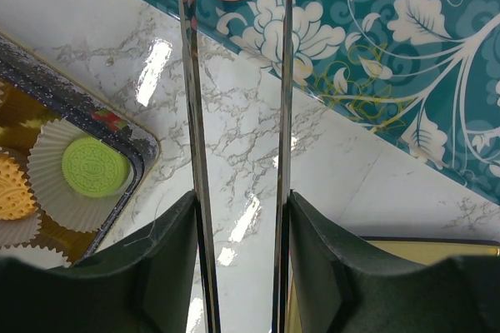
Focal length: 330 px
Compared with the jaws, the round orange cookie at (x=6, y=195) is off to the left.
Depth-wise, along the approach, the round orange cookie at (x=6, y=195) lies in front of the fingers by 4.5 centimeters.
